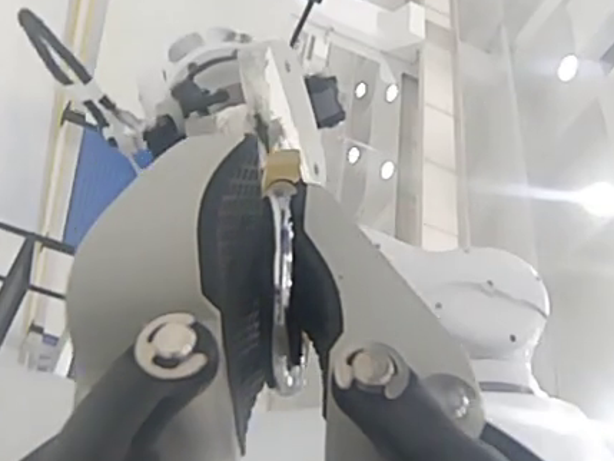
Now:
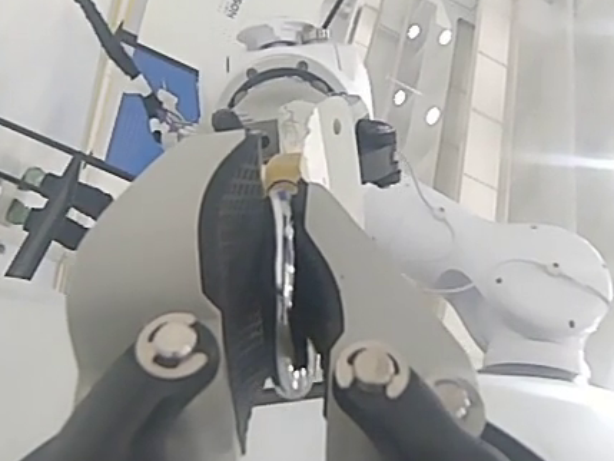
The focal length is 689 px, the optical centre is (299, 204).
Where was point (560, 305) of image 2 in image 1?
[499, 321]
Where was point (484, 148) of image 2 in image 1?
[440, 196]
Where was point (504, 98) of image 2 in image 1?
[454, 145]
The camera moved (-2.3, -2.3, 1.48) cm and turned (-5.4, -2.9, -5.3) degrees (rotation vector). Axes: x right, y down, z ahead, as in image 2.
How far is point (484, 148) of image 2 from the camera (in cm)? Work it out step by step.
Same point in image 1: (440, 196)
Lens distortion: small
Corrected for the turn = (440, 196) rotated by (5.4, 2.9, 5.3) degrees = (481, 145)
Shift in x = 481 − 484 = -3 px, too small to triangulate
Estimated depth ≈ 655.8 cm
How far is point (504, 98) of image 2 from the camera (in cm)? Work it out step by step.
Same point in image 1: (454, 145)
Lens distortion: small
Corrected for the turn = (454, 145) rotated by (5.4, 2.9, 5.3) degrees = (501, 94)
Shift in y = 94 − 98 = -4 px, too small to triangulate
Estimated depth ≈ 676.9 cm
